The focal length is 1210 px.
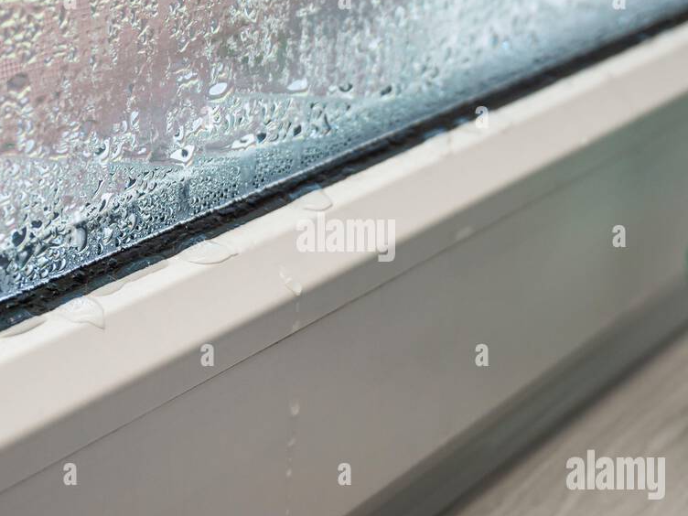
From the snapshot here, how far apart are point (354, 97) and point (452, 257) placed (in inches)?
2.8

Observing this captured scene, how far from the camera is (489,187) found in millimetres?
464

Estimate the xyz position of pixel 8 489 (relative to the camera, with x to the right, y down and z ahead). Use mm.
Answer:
(-88, 60, 314)

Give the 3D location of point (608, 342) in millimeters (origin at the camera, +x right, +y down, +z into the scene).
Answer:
(131, 42, 595)

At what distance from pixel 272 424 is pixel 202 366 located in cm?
5

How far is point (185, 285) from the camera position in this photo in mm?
369

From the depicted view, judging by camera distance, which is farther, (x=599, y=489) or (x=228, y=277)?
(x=599, y=489)

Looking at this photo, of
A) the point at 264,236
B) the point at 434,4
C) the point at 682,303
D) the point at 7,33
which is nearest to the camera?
the point at 7,33

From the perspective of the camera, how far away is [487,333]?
0.49m

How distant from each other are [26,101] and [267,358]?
0.36 ft

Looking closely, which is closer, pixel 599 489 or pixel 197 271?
pixel 197 271

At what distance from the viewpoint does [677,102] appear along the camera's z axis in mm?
569

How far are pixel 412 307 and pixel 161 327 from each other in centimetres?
12

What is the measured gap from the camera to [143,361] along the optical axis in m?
0.34

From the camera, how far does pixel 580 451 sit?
0.55 meters

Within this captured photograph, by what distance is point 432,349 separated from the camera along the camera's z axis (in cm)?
46

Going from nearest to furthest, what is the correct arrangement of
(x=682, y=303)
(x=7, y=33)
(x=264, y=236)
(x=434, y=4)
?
(x=7, y=33) → (x=264, y=236) → (x=434, y=4) → (x=682, y=303)

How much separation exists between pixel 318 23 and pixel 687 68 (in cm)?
24

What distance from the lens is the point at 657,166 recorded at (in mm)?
578

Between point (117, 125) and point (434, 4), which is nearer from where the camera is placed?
point (117, 125)

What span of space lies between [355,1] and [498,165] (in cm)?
9

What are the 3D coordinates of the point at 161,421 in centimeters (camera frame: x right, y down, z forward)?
(-5, 5, 35)

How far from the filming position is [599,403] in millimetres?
587
